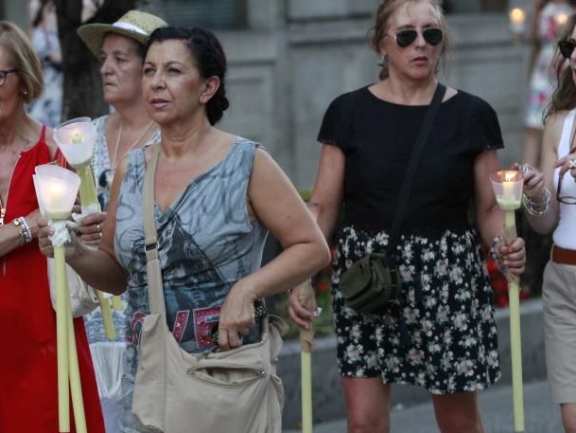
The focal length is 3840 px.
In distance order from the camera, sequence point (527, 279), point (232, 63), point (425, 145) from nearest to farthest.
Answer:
1. point (425, 145)
2. point (527, 279)
3. point (232, 63)

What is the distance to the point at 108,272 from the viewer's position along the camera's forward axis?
33.4ft

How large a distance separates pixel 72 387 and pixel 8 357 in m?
1.09

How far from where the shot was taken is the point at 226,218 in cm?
977

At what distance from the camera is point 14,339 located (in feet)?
36.2

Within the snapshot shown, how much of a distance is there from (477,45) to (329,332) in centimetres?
2014

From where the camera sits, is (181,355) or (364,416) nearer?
(181,355)

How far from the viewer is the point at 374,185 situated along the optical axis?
1188 centimetres

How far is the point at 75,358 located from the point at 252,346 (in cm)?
65

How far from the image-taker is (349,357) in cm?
1200

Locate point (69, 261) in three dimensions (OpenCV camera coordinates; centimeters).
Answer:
(-57, 12, 998)

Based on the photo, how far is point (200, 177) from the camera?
984 cm

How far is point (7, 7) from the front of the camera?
3081 centimetres

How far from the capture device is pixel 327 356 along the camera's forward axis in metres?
18.0

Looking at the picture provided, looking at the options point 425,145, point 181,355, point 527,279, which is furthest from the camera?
point 527,279

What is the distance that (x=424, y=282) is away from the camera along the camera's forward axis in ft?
38.8

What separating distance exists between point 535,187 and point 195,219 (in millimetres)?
2150

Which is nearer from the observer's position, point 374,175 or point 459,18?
point 374,175

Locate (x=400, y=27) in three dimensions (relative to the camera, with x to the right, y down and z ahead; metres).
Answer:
(0.35, -0.58, 11.89)

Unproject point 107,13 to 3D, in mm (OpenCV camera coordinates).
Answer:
(-818, -916, 17406)

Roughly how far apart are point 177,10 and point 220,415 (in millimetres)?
24921

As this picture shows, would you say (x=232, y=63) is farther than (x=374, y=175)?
Yes

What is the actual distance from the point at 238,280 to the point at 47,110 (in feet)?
43.8
